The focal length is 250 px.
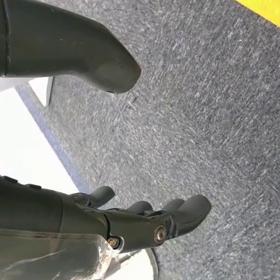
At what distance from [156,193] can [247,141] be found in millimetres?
386

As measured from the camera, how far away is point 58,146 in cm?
136.6

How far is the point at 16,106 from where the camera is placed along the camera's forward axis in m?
1.700

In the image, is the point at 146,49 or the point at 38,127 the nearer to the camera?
the point at 146,49

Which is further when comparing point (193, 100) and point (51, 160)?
point (51, 160)

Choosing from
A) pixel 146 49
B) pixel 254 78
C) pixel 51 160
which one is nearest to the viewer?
pixel 254 78

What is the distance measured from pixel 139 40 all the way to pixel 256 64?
374 mm

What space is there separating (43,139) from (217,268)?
1165 mm

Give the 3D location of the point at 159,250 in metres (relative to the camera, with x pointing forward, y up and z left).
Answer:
(0.929, -0.412, -0.075)

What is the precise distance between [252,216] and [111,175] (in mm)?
588

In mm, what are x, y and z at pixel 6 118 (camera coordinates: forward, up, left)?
(1943, 166, 1043)

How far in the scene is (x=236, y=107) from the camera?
0.604 m

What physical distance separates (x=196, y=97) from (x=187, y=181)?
0.257 metres

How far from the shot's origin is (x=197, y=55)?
2.125 ft

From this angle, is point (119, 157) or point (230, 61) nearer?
point (230, 61)

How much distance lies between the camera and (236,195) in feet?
2.147

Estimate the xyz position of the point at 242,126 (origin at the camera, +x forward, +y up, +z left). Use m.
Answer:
(0.603, 0.031, -0.246)

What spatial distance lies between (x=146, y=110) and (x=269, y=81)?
38.6 centimetres

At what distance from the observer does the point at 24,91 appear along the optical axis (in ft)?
5.052

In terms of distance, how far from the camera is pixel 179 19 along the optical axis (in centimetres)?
66.5

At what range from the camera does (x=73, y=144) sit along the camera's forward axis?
48.91 inches

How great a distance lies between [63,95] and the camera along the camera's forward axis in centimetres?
119.8

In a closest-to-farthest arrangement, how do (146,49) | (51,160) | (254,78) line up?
(254,78)
(146,49)
(51,160)
